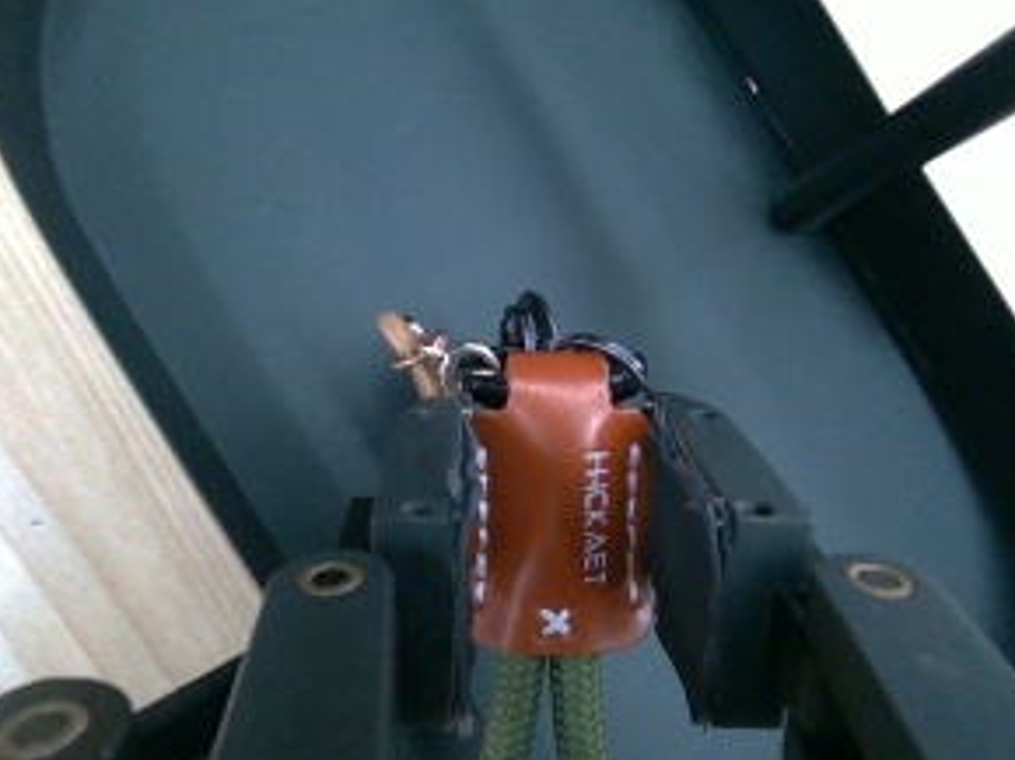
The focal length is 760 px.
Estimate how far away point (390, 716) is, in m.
0.055
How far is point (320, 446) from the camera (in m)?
0.165
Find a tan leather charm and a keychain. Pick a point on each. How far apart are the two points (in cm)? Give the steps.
Tan leather charm: at (561, 590), depth ≈ 9.4 cm
Keychain: at (551, 387), depth ≈ 9.5 cm
Gap in the image plane ≈ 2.5 cm
Depth gap = 9.5 − 9.4 = 0.1 cm
Total distance = √(gap in the image plane² + depth gap²) = √(2.5² + 0.1²) = 2.5 cm
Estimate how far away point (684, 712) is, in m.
0.170
